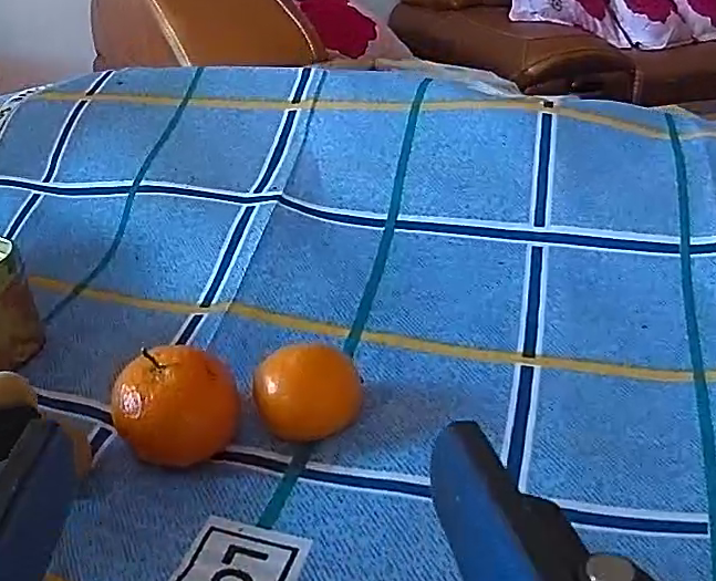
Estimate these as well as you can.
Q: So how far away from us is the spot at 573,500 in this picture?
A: 0.224 m
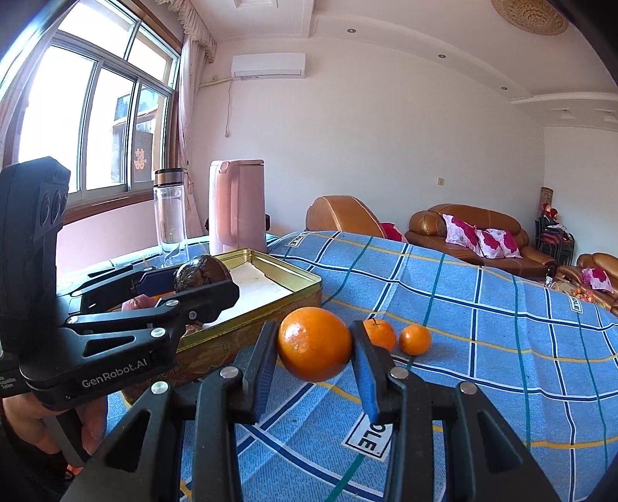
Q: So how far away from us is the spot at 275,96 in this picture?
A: 2.057 m
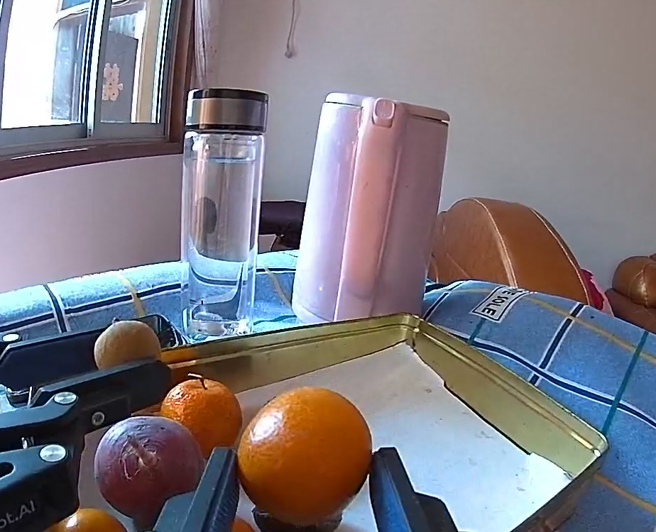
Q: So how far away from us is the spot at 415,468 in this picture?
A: 0.234 m
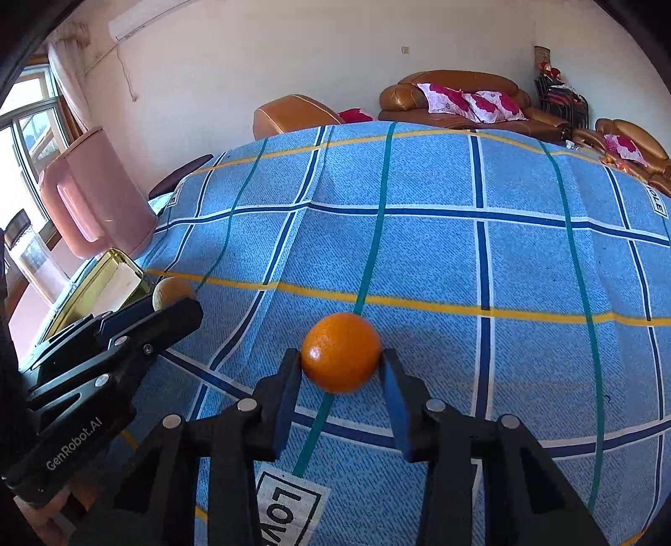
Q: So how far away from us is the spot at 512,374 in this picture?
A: 0.106 m
